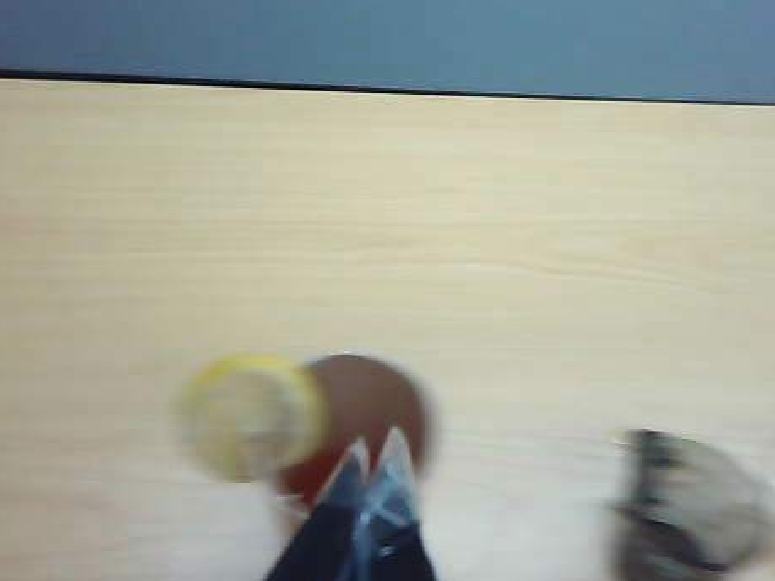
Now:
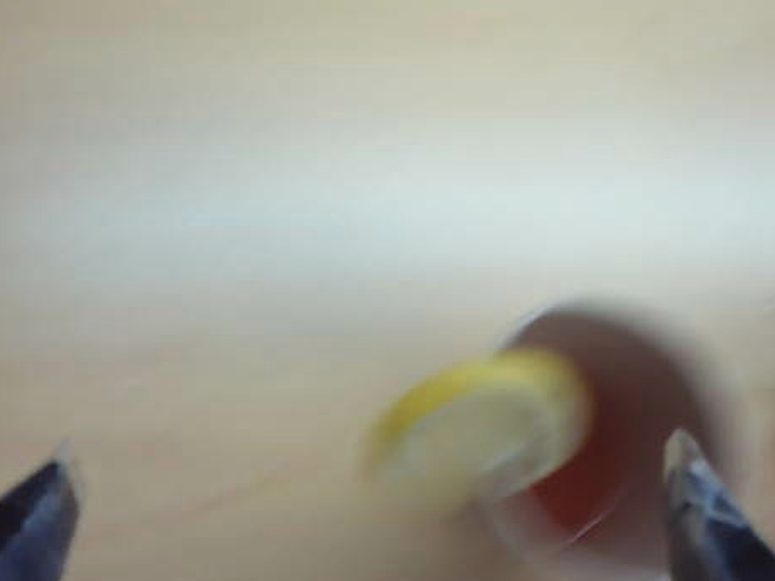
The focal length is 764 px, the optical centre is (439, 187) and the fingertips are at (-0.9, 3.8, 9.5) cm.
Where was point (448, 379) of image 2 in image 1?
[226, 361]
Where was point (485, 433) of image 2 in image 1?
[248, 406]
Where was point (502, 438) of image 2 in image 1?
[259, 411]
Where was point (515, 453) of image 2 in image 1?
[268, 426]
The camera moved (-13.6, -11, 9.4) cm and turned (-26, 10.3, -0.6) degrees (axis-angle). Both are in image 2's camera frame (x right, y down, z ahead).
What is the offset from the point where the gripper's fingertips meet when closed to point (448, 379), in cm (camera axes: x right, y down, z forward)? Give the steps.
In image 1: (226, 361)
Lens distortion: small
With the camera's turn undone = (226, 361) rotated by (26, -10.3, 0.6) degrees = (66, 4)
Parallax in x = 66 − 448 = -382 px
Pixels from centre = 66 − 439 = -373 px
Depth = (focal length × move right − pixels from centre × move ahead) ÷ parallax = (764 × (-13.6) − (-373) × 9.4) ÷ (-382) = (-10390.4 − (-3506.2)) ÷ (-382) = -6884.2 ÷ (-382) = 18.0 cm
Right of the camera = (x − centre x) × depth ÷ focal length = (448 − 439) × 18.0 ÷ 764 = 0.2 cm
Down from the camera = (y − centre y) × depth ÷ focal length = (379 − 187) × 18.0 ÷ 764 = 4.5 cm
Offset = (right, down, depth) − fingertips = (0.2, 4.5, 18.0) − (-0.9, 3.8, 9.5) = (1.1, 0.7, 8.5) cm
Between the fingers? no
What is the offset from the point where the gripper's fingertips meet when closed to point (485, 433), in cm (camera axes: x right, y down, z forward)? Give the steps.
In image 1: (248, 406)
Lens distortion: small
With the camera's turn undone = (248, 406) rotated by (26, -10.3, 0.6) degrees = (98, 51)
Parallax in x = 98 − 485 = -387 px
Pixels from centre = 98 − 439 = -341 px
Depth = (focal length × move right − pixels from centre × move ahead) ÷ parallax = (764 × (-13.6) − (-341) × 9.4) ÷ (-387) = (-10390.4 − (-3205.4)) ÷ (-387) = -7185 ÷ (-387) = 18.6 cm
Right of the camera = (x − centre x) × depth ÷ focal length = (485 − 439) × 18.6 ÷ 764 = 1.1 cm
Down from the camera = (y − centre y) × depth ÷ focal length = (433 − 187) × 18.6 ÷ 764 = 6.0 cm
Offset = (right, down, depth) − fingertips = (1.1, 6.0, 18.6) − (-0.9, 3.8, 9.5) = (2.0, 2.2, 9.1) cm
Between the fingers? no
